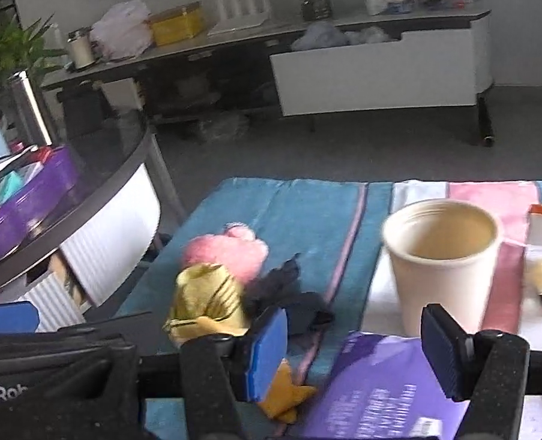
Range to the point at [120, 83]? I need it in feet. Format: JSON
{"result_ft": 5.1}

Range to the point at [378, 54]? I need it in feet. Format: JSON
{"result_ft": 3.7}

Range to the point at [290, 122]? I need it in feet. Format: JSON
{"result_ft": 5.6}

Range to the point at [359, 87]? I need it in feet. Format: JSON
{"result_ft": 4.0}

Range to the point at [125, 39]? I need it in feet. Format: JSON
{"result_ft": 5.0}

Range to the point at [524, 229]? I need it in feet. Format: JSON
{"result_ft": 1.3}

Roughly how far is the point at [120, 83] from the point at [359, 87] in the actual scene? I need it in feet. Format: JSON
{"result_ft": 2.9}

